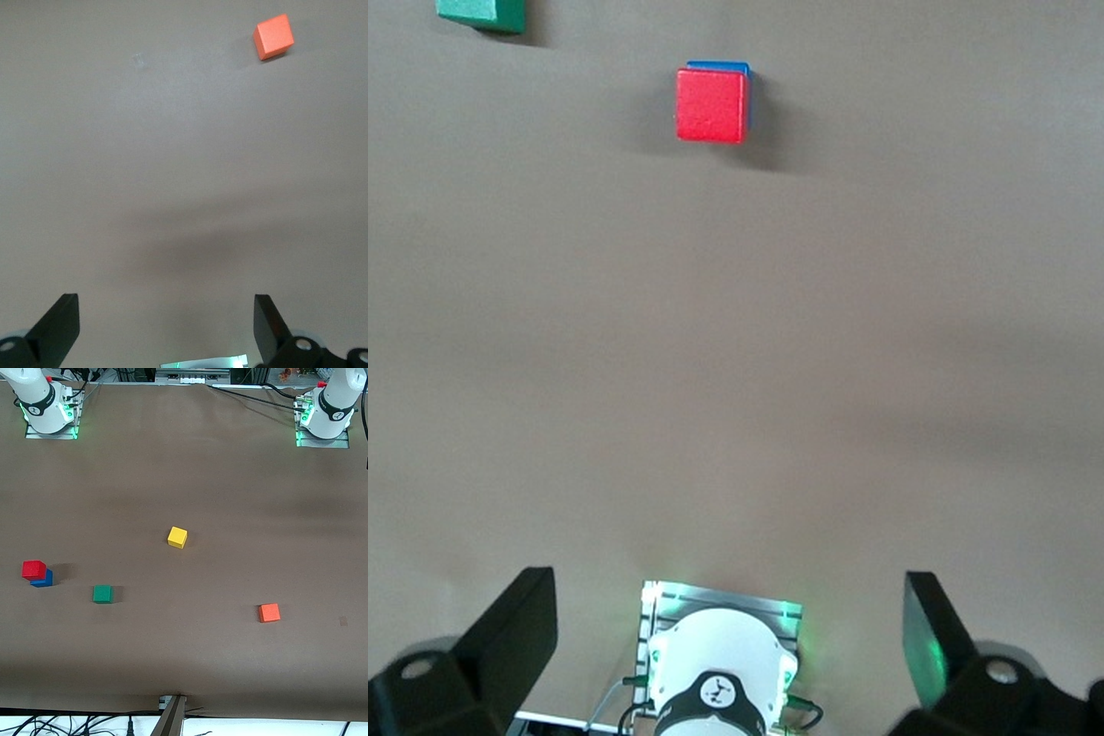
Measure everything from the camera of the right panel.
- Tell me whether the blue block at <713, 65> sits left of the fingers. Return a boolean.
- true
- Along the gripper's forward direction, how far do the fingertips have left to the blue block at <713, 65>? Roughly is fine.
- 35 cm
